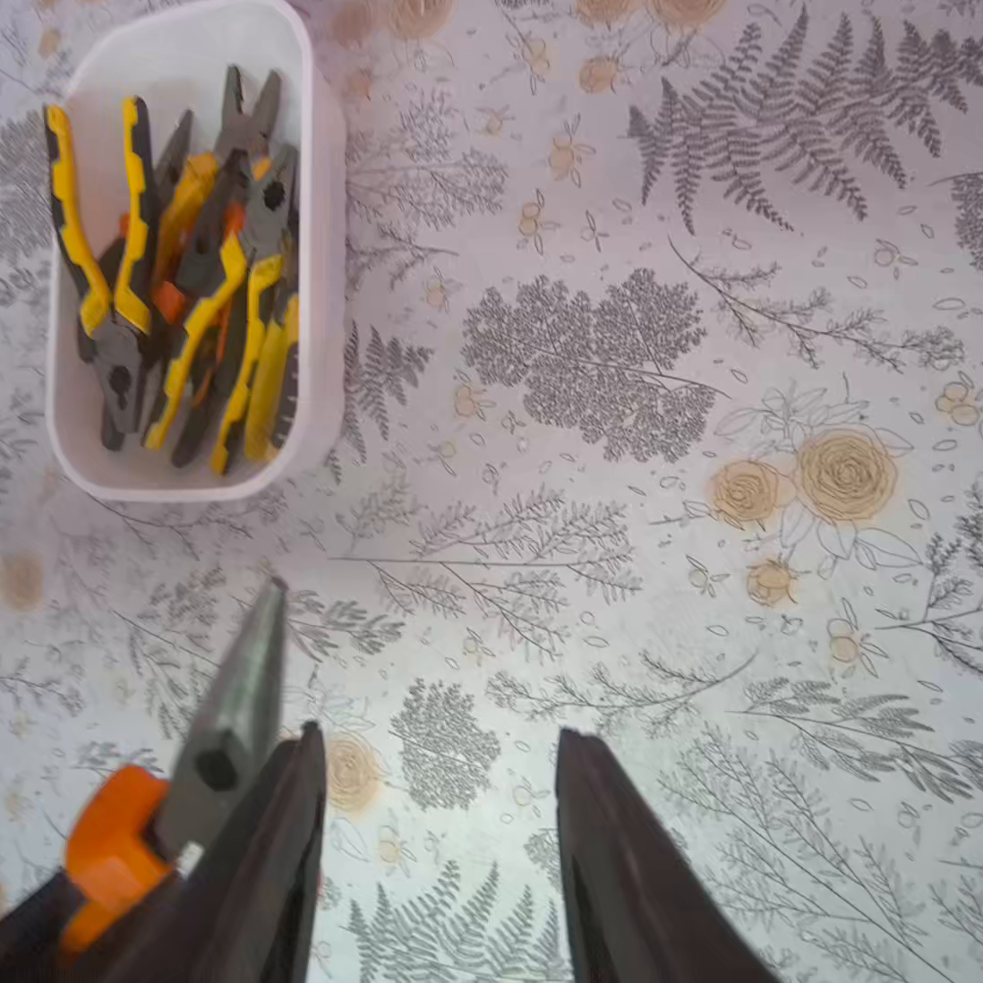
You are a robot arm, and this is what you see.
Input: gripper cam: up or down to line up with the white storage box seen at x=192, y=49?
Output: Up
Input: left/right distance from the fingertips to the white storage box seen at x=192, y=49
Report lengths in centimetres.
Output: Left 14 cm
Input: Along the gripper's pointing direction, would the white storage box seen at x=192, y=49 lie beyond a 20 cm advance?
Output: Yes
